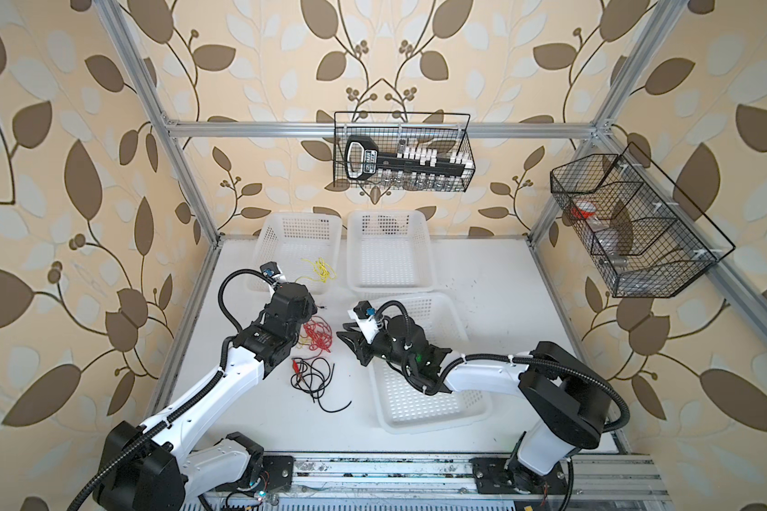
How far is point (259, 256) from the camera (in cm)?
105.9
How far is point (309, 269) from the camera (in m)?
0.84
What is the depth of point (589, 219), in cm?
82.7
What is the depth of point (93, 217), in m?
0.71
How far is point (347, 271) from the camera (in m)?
1.00
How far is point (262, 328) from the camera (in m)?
0.62
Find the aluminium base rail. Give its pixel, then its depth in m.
(295, 485), 0.740 m
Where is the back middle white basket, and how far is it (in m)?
(388, 252), 1.184 m
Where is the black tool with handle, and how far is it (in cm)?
(363, 160), 85.6 cm
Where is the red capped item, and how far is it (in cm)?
(584, 210), 81.8 cm
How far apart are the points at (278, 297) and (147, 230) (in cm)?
55.2
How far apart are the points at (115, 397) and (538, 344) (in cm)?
87.9
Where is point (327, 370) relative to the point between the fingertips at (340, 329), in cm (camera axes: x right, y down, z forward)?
-3.6, 11.7, 6.2
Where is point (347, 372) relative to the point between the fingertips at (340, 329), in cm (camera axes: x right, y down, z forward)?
1.6, 12.8, 8.0
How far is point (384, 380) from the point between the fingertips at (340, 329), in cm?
20.1
